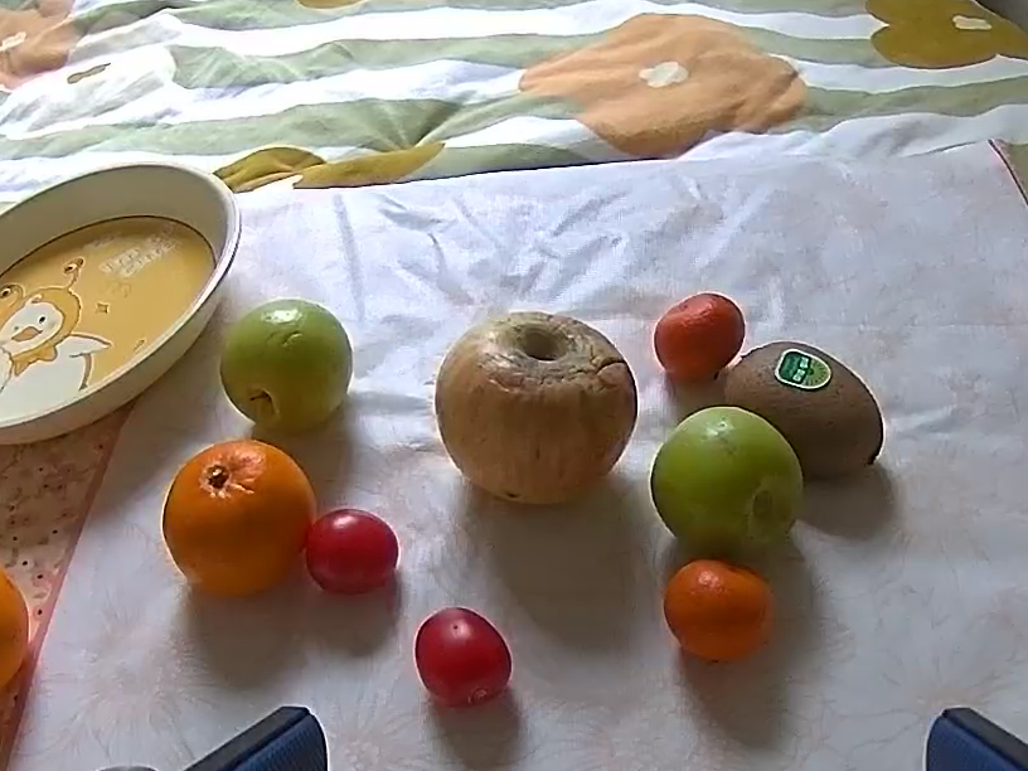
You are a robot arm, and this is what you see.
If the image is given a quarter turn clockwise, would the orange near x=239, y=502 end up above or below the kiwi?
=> above
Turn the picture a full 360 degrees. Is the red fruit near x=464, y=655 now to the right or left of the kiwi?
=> left
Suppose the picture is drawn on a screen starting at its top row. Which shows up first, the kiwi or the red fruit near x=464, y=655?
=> the kiwi
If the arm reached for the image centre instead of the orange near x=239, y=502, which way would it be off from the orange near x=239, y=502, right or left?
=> right
